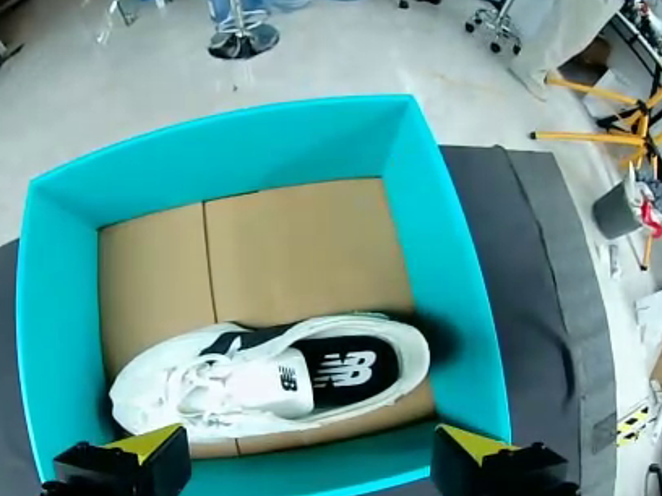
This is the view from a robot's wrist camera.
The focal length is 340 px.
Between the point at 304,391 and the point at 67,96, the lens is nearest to the point at 304,391.
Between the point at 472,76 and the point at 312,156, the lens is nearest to the point at 312,156.
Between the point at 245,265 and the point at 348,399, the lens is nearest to the point at 348,399.
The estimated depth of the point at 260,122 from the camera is 274 mm.
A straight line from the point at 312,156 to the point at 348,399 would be 235 mm long.
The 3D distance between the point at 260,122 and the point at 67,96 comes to 2077 mm.
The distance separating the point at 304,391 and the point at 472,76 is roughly 1929 mm.
